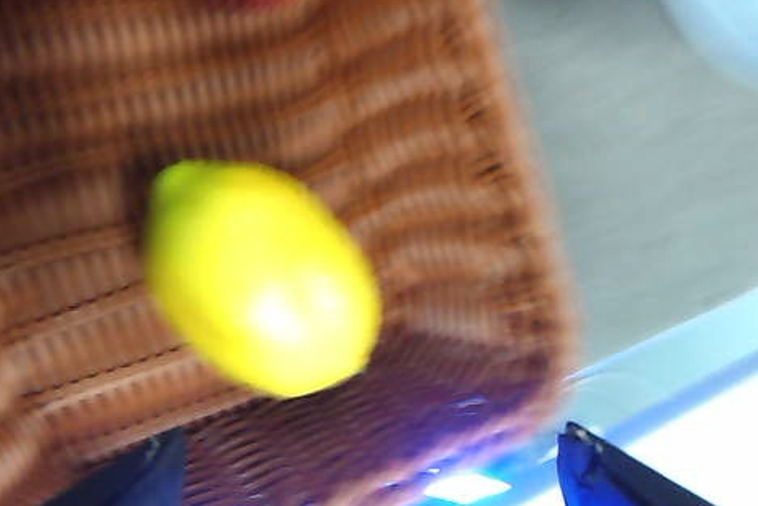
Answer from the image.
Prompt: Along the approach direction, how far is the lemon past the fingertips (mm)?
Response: 80 millimetres

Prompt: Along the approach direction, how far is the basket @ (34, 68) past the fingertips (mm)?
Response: 118 millimetres

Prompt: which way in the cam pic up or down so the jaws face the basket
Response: Up

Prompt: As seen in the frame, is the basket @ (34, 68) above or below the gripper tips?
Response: Above

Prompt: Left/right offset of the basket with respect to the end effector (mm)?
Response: Left 102 millimetres

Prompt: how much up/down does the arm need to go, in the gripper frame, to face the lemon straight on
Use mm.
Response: Up 6 millimetres

